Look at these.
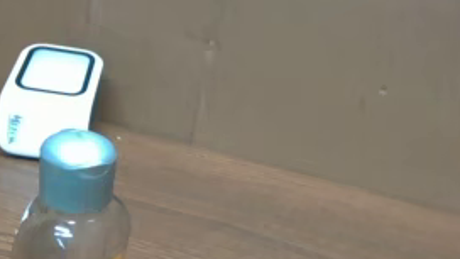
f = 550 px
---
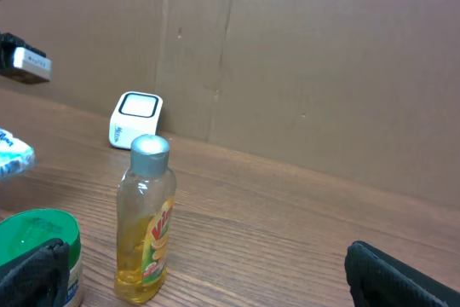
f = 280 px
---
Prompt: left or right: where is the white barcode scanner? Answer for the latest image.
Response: left

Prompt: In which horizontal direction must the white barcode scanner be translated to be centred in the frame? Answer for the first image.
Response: right

